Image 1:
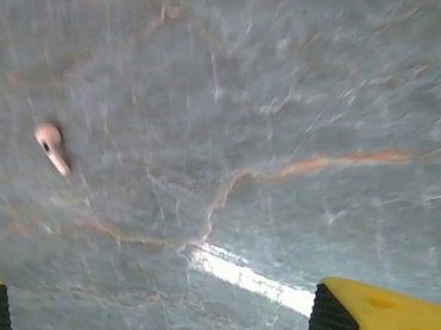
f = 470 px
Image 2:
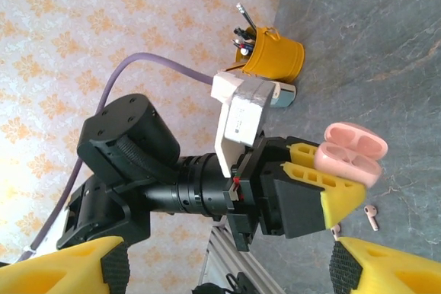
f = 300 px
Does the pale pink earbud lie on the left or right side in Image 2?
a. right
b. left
a
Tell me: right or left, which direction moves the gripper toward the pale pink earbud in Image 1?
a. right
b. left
b
